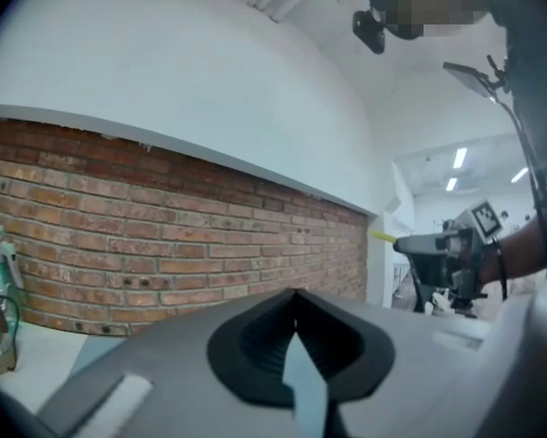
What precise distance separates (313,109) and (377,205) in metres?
1.158

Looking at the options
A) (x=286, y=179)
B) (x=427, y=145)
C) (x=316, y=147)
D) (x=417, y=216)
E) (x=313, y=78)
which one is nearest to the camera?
(x=286, y=179)

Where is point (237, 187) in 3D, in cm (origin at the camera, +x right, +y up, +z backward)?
(-15.6, 13.5, -65.5)

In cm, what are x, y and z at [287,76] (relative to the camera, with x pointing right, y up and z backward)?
(5.5, 82.7, -70.0)

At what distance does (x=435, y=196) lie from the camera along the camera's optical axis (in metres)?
3.801

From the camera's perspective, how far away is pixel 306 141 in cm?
74.6

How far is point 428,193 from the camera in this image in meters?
4.018

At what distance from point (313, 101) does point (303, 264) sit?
3.394 feet

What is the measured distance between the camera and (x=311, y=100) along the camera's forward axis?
2.687 feet

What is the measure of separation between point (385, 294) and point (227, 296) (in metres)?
1.597

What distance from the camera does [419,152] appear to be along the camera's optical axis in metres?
1.163

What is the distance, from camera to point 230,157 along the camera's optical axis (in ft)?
1.685

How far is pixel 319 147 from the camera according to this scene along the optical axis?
81.9 centimetres

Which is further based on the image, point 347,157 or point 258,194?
point 347,157

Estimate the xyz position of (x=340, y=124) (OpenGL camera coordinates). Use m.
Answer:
(0.511, 0.756, -1.032)

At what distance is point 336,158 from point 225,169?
0.709 meters

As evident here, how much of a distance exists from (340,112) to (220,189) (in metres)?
1.174

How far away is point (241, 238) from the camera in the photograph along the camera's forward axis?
0.651 meters

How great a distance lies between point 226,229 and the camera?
0.615 m

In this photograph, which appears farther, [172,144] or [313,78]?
[313,78]

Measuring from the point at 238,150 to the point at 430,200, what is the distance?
6.704 metres

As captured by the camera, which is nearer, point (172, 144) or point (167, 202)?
point (172, 144)

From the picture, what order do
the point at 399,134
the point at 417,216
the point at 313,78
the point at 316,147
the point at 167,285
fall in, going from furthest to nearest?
the point at 417,216 > the point at 399,134 > the point at 313,78 > the point at 316,147 > the point at 167,285
